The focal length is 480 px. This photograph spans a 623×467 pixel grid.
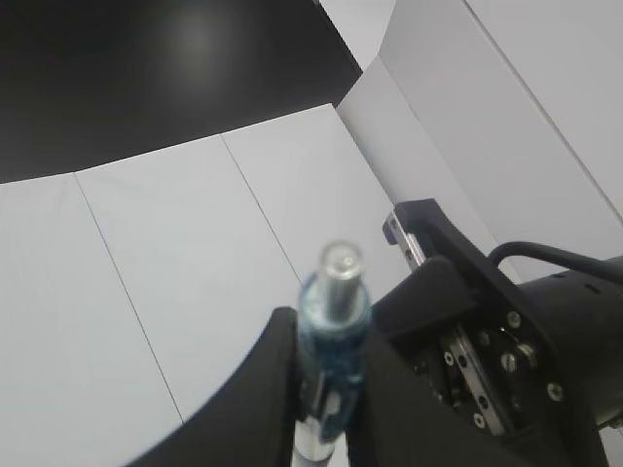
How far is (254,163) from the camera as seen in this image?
1260 mm

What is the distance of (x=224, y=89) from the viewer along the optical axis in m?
1.68

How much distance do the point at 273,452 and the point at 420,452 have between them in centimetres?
1.9

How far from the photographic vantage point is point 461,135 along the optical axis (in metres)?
1.10

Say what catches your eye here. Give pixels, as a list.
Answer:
- blue-clear pen [333,306]

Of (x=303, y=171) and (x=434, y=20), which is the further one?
(x=303, y=171)

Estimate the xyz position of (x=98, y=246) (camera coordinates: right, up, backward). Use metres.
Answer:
(-0.459, -0.062, -1.038)

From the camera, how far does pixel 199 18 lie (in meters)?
1.76

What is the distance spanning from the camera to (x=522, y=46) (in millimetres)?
912

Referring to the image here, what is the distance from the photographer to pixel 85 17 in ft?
5.39

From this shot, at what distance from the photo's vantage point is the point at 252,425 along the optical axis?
7.1 centimetres

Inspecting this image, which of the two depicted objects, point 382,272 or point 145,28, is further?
point 145,28

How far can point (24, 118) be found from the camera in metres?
1.43

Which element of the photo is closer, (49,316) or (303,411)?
(303,411)

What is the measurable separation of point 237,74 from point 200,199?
729mm

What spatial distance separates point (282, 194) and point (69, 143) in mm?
691

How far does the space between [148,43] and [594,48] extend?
4.500ft

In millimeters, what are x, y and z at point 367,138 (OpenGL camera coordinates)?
(164, 234, -1410)
